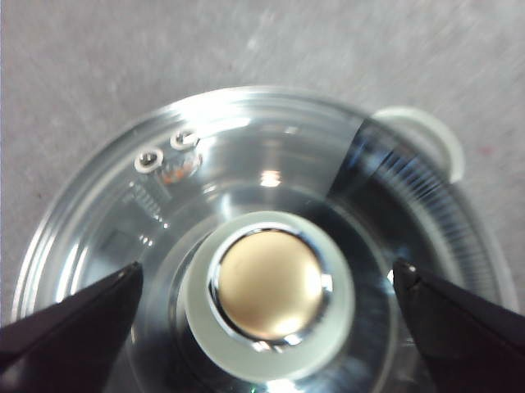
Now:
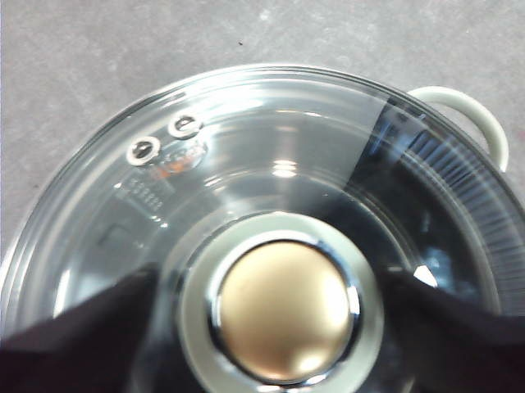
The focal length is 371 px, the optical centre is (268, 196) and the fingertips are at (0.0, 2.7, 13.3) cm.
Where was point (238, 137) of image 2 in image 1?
[230, 151]
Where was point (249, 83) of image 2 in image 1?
[240, 105]
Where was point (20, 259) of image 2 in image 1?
[39, 254]
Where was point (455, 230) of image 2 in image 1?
[422, 237]
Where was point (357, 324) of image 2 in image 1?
[328, 296]
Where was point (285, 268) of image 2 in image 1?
[271, 250]
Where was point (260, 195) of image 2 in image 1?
[250, 202]
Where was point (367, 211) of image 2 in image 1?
[346, 217]
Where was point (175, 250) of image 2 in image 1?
[174, 248]
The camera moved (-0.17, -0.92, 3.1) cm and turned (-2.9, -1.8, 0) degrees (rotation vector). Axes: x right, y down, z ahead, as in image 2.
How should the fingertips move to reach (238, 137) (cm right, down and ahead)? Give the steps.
In image 1: (230, 151)
Lens distortion: small
Corrected for the turn = (230, 151) rotated by (2.9, 1.8, 0) degrees = (242, 132)
Disparity in y = 132 - 137 = -5 px, too small to triangulate
Depth by eye ≈ 19.5 cm
Right of the camera = (x - centre x) × depth / focal length = (238 - 268) × 19.5 / 371 = -1.6 cm
Down from the camera = (y - centre y) × depth / focal length = (137 - 196) × 19.5 / 371 = -3.1 cm
Offset = (right, down, depth) - fingertips = (-1.6, -3.1, 19.5) - (0.0, 2.7, 13.3) = (-1.6, -5.8, 6.2) cm
Is that point where the fingertips would close? no
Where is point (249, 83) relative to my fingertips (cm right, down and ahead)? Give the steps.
In image 1: (240, 105)
Lens distortion: small
Corrected for the turn = (240, 105) rotated by (2.9, 1.8, 0) degrees = (251, 85)
Disparity in x = 251 - 249 = 2 px, too small to triangulate
Depth by eye ≈ 19.5 cm
Right of the camera = (x - centre x) × depth / focal length = (249 - 268) × 19.5 / 371 = -1.0 cm
Down from the camera = (y - centre y) × depth / focal length = (83 - 196) × 19.5 / 371 = -5.9 cm
Offset = (right, down, depth) - fingertips = (-1.0, -5.9, 19.5) - (0.0, 2.7, 13.3) = (-1.0, -8.6, 6.2) cm
Is that point where the fingertips would close? no
